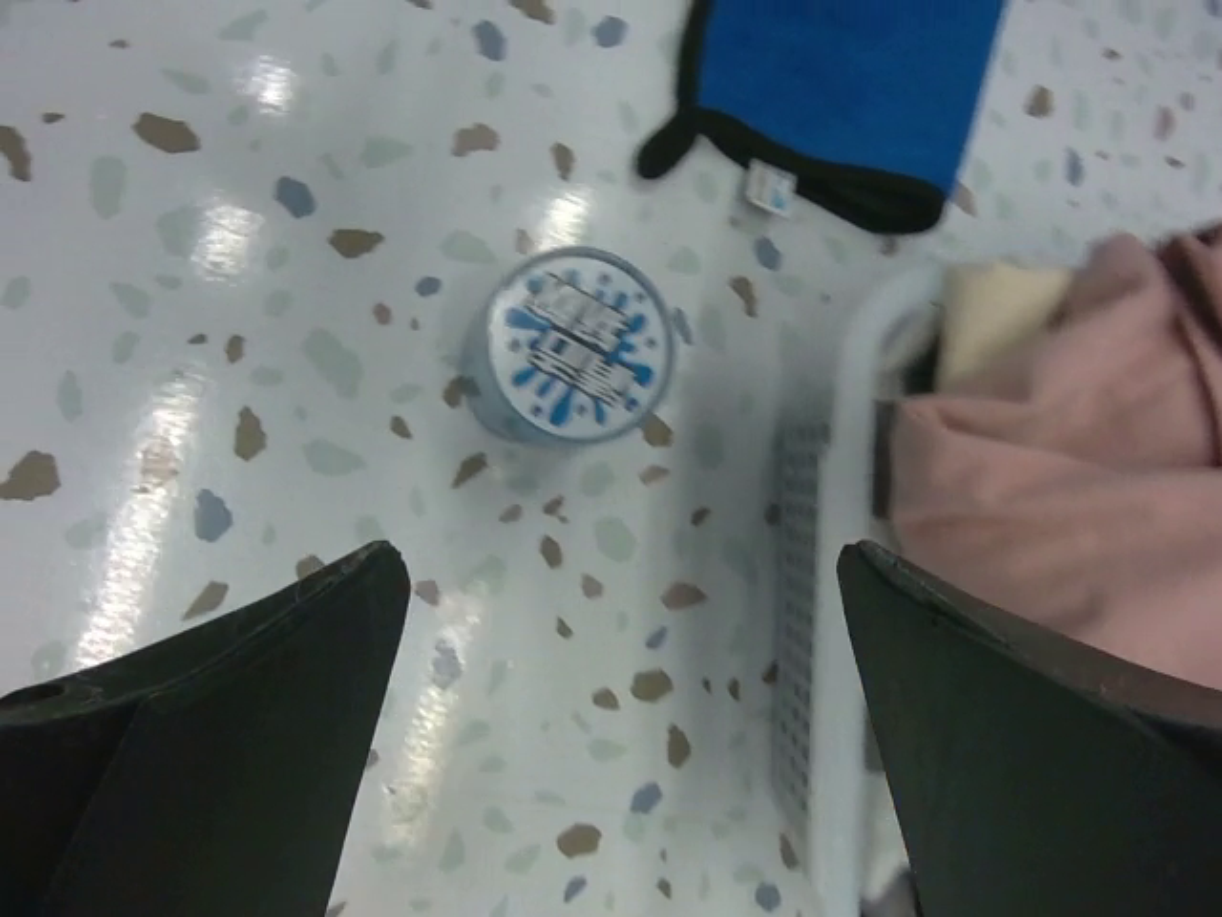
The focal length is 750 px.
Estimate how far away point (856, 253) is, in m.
0.352
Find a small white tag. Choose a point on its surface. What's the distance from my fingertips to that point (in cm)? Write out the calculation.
Where the fingertips would meet: at (619, 560), depth ≈ 14.9 cm
Small white tag: at (770, 186), depth ≈ 32.8 cm
Forward = object depth − fingertip depth = 32.8 − 14.9 = 17.9 cm
Right of the fingertips ≈ 6.4 cm
Down from the fingertips ≈ -14.2 cm
Total distance = √(forward² + right² + down²) = √(17.9² + 6.4² + (-14.2)²) = 23.7 cm
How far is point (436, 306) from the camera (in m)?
0.293
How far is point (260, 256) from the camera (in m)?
0.274
